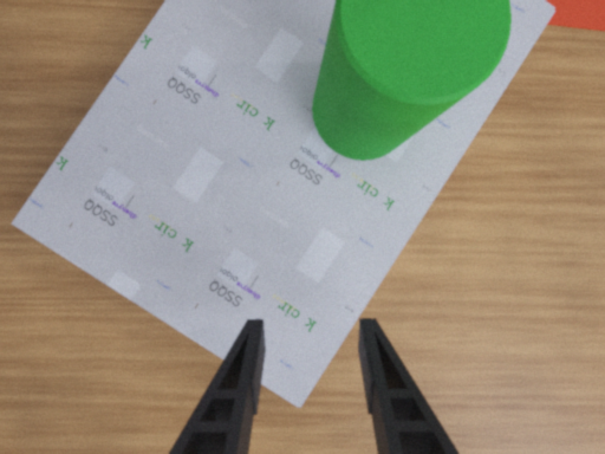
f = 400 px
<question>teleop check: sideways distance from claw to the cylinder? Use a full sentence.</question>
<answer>The sideways correction needed to align the end effector with the cylinder is 1.7 cm to the right.</answer>
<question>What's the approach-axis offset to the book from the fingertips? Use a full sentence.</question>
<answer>Projected onto the approach axis, the distance from the fingertips to the book comes to 3.7 cm.</answer>
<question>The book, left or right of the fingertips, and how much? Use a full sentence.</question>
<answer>Measured sideways from the fingers, the position of the book is 2.3 cm to the left.</answer>
